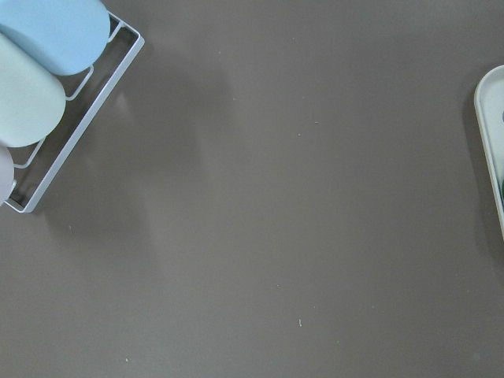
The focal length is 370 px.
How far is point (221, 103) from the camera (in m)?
0.394
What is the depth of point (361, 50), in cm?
38.6
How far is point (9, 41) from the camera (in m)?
0.276
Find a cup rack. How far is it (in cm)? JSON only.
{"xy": [124, 39], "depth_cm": 40.2}
